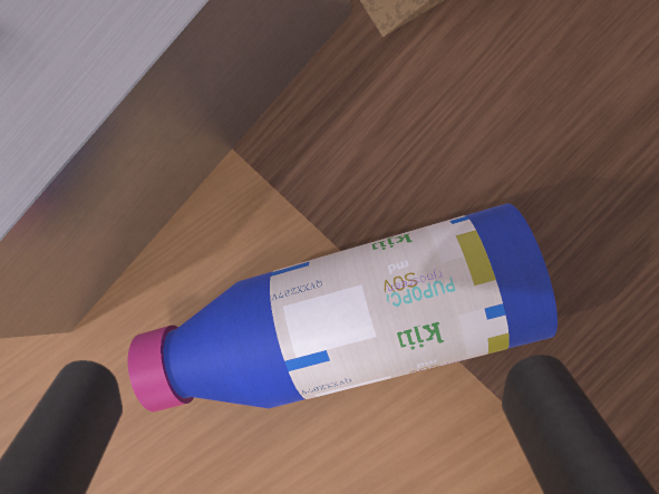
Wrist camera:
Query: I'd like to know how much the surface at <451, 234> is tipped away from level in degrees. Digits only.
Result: 47
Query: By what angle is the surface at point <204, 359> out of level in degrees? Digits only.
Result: 21
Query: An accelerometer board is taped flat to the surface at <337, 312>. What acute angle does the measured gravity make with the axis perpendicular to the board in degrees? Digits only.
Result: 6
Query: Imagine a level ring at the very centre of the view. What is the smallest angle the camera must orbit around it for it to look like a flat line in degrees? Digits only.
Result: 80
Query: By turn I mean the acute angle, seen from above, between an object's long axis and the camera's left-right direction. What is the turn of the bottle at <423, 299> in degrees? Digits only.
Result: 15
